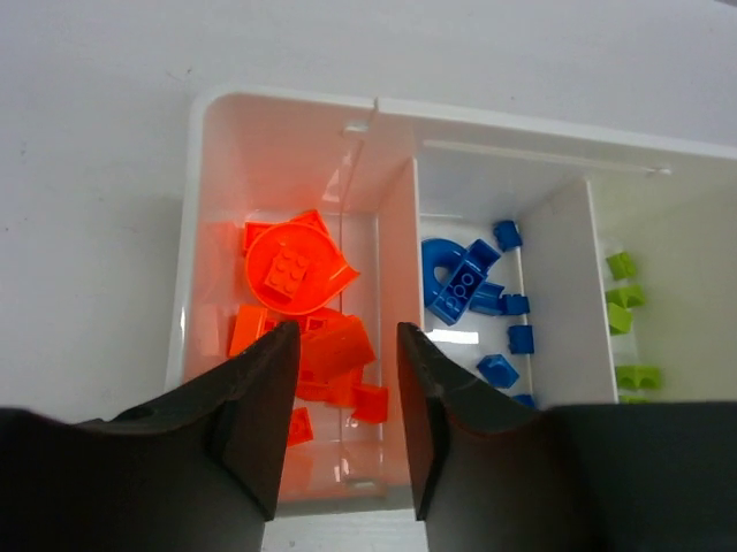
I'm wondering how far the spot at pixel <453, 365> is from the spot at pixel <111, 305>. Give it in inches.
That's roughly 7.2in.
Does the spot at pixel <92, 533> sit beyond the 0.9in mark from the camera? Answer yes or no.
Yes.
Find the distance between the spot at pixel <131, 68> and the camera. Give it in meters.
The camera is 0.248m from the spot at pixel <131, 68>.
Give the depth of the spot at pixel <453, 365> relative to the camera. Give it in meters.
Somewhere near 0.104m.
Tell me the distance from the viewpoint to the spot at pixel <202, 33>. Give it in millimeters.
Close to 263mm.
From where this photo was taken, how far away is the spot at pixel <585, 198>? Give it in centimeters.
Its depth is about 21.2cm.
